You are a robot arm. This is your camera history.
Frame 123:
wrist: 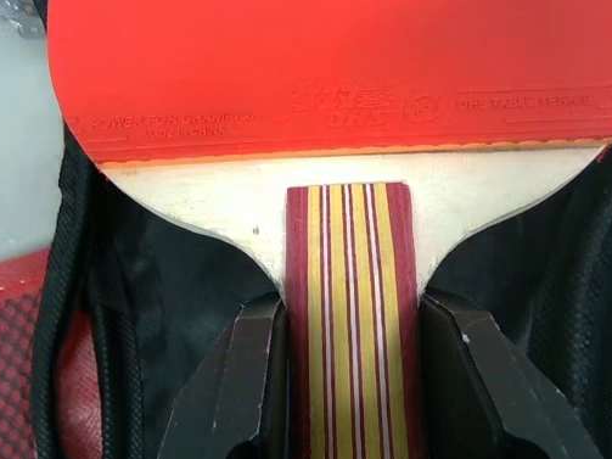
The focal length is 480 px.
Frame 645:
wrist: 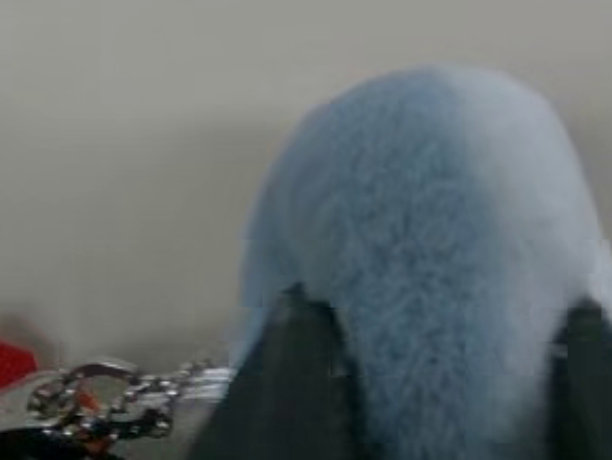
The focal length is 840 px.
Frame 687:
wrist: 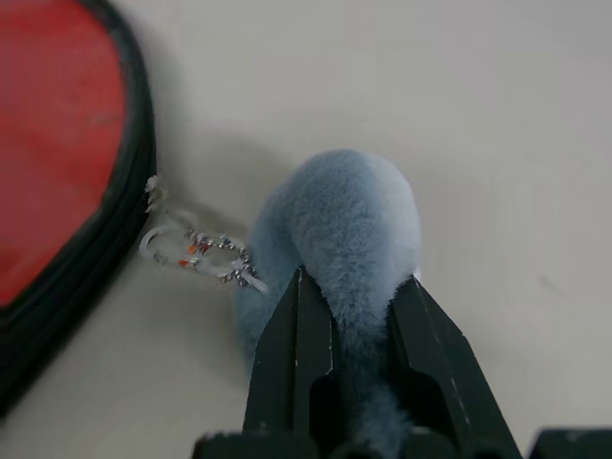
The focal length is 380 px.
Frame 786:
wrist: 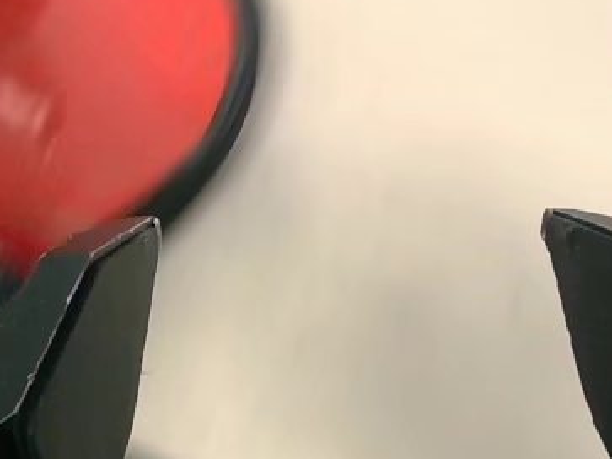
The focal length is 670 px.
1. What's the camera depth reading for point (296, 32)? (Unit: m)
0.254
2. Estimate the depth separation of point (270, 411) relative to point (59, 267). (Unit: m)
0.113
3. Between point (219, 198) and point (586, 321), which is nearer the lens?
point (586, 321)
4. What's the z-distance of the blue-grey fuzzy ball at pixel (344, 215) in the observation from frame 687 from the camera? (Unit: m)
0.079
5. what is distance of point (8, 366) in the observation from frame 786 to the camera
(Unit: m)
0.063
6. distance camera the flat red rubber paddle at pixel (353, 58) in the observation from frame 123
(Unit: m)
0.100
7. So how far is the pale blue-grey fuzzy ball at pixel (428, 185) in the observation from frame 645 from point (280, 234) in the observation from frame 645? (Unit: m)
0.020
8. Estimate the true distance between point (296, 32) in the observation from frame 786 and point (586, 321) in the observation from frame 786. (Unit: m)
0.188
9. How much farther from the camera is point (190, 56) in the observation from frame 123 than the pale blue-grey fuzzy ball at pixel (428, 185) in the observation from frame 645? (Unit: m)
0.022
